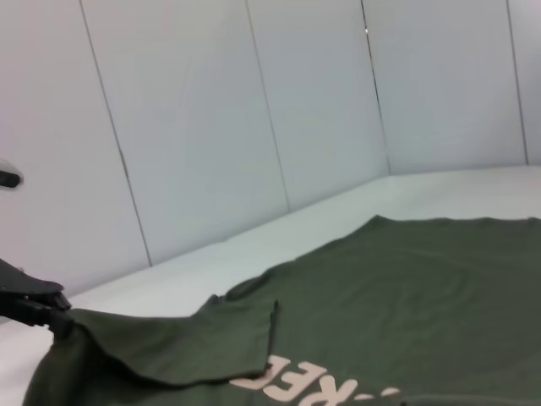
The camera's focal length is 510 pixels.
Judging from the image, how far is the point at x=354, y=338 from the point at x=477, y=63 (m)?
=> Just about 0.890 m.
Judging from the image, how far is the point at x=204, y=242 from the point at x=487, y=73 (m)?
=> Just about 0.732 m.
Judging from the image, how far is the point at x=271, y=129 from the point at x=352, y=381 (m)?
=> Just about 0.823 m.
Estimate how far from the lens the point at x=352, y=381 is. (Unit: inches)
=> The depth is 16.8 in.
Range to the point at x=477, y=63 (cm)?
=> Depth: 116.9 cm.
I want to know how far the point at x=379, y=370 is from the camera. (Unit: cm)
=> About 43.3 cm from the camera.
